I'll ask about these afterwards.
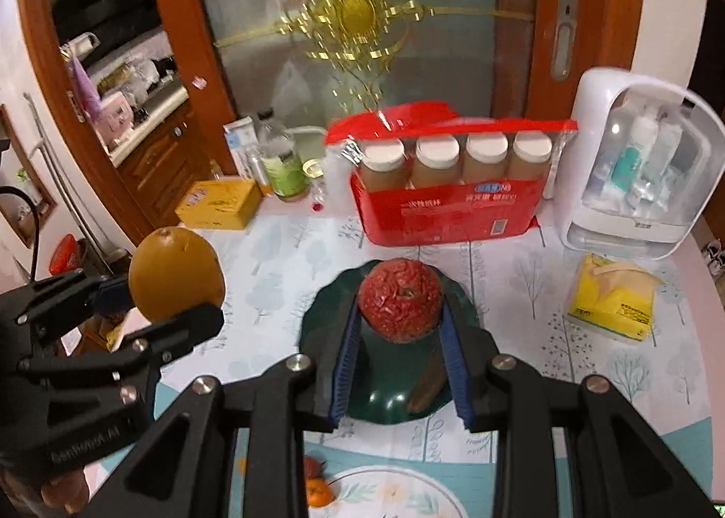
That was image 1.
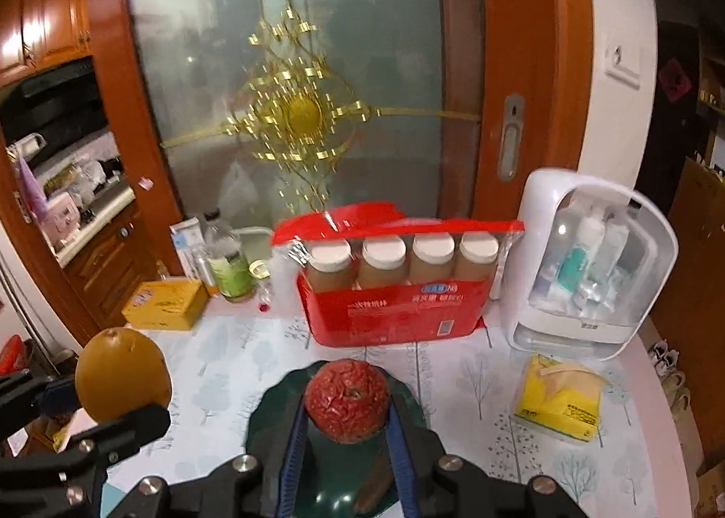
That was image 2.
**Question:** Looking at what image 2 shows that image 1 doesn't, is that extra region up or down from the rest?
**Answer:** up

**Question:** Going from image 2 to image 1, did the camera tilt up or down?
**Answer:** down

